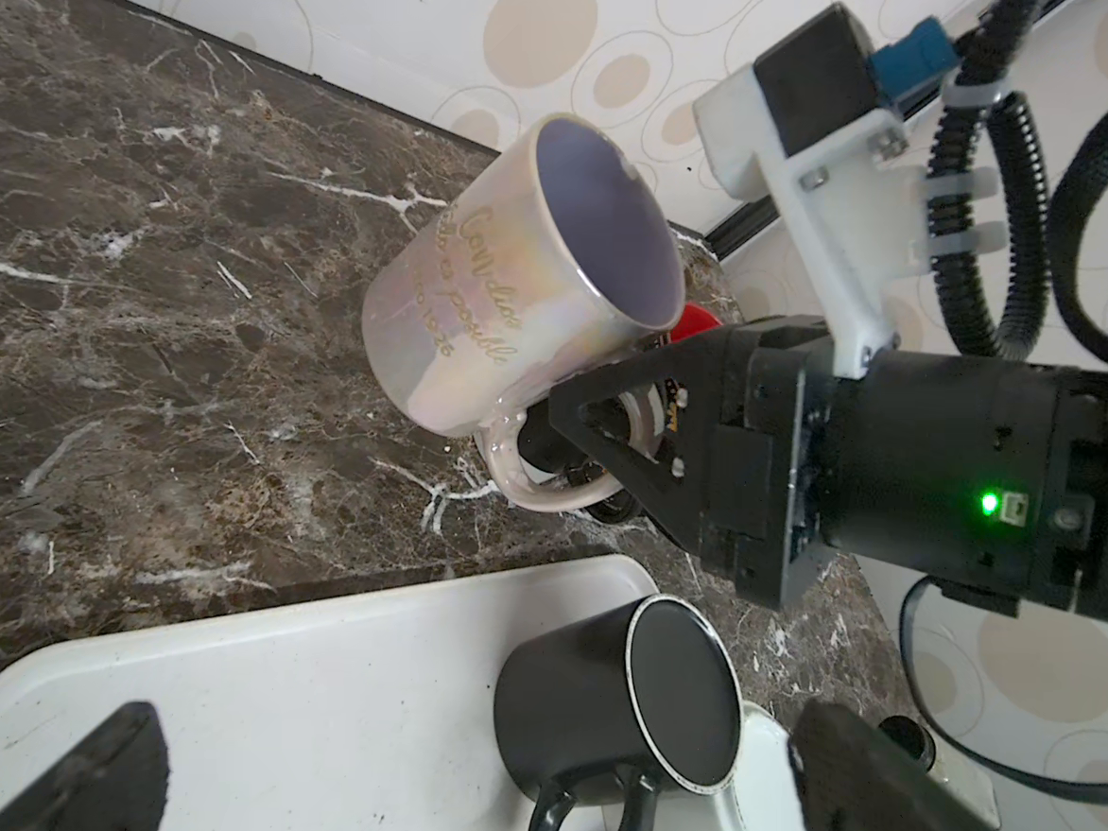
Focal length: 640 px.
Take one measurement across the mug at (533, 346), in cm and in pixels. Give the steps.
Actual span ≈ 12.7 cm
Endpoints: (443, 435), (664, 219)
Apparent span = √((664 − 443)² + (435 − 219)²) = 309 px
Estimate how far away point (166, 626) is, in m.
0.252
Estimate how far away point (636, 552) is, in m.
0.466
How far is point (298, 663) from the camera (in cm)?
28.7
